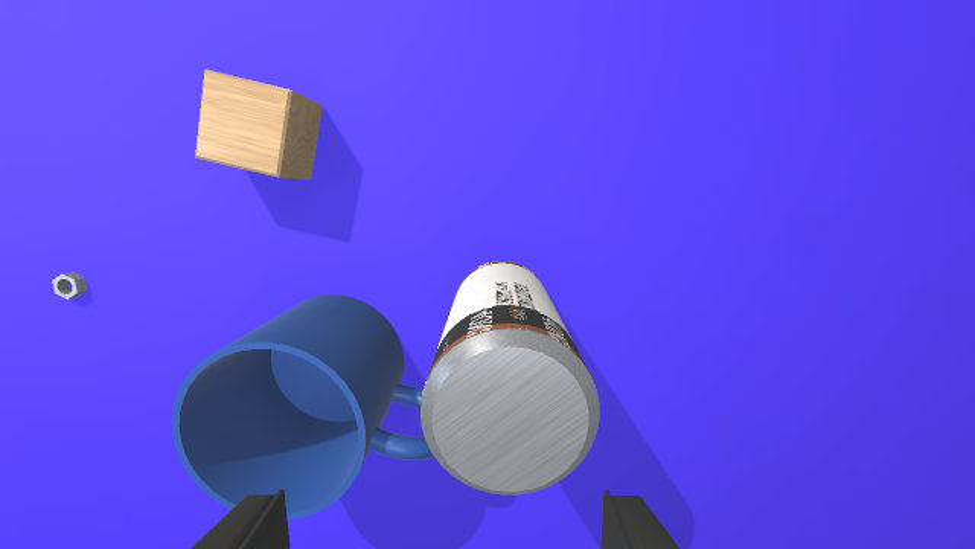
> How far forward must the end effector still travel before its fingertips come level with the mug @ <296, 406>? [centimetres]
Around 16.6 cm forward.
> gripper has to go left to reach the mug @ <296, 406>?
yes
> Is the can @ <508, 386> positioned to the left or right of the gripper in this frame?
Right, as far as I can tell.
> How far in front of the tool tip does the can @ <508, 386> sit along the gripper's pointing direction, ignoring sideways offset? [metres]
0.037 m ahead.
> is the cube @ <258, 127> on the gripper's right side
no
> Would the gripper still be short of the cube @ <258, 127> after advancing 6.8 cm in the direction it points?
yes
